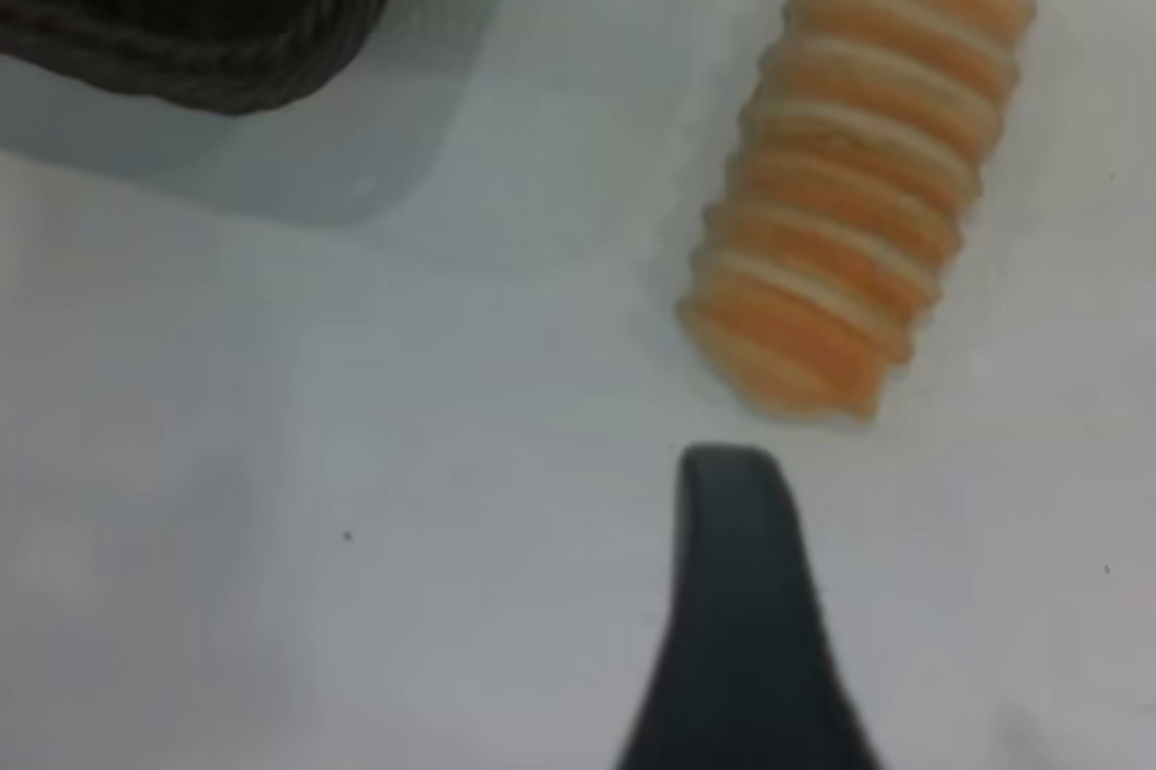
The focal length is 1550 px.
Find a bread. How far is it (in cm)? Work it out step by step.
Pixel: (860, 149)
Edges: (744, 113), (976, 201)
Apparent size = sqrt((976 - 744)^2 + (201 - 113)^2) = 248 px
Physical size ≈ 6.3 cm
Depth = focal length * physical size / apparent size = 1550 * 6.3 / 248 = 39.4 cm
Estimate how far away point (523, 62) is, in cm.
46.4
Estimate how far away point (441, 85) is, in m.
0.464
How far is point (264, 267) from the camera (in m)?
0.450
